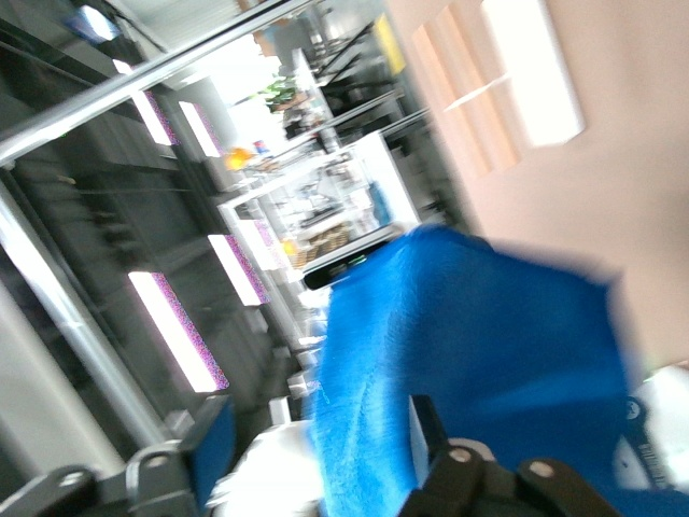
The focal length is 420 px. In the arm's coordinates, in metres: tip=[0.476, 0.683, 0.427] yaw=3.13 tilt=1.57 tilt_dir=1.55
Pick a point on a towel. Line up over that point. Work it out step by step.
Towel: pixel (474, 355)
Going straight down, the gripper lands: right of the picture
Offset right in the picture ≈ 0.021 m (measured in the arm's xy plane; from this camera angle, the point appears left of the landing spot)
Offset up in the picture ≈ -0.035 m
Picture right, in the arm's axes = (cos(yaw), sin(yaw)) = (cos(3.13), sin(3.13)) = (-1.000, 0.012)
Picture up, in the arm's axes = (-sin(yaw), cos(yaw)) = (-0.012, -1.000)
Move = offset right · picture right + offset up · picture up = 0.021 · (-1.000, 0.012) + (-0.035) · (-0.012, -1.000) = (-0.021, 0.035) m
Goal = tip + move = (0.476, 0.683) + (-0.021, 0.035) = (0.455, 0.718) m
Length of the move = √((-0.021)² + 0.035²) = 0.041 m
Lined up before the move (within 0.02 m)? 0.041 ≥ 0.02, so no
